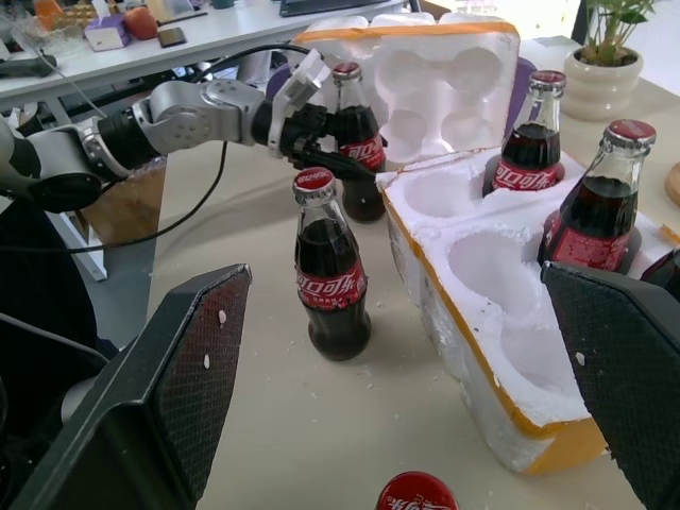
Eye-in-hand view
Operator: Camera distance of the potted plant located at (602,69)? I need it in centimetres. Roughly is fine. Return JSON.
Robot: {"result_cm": 56}
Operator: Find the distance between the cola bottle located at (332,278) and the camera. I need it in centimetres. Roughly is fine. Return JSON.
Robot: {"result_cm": 30}
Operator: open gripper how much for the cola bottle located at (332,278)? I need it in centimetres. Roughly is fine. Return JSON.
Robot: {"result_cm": 5}
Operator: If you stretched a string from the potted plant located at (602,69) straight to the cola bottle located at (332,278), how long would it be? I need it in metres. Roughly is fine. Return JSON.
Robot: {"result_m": 0.53}
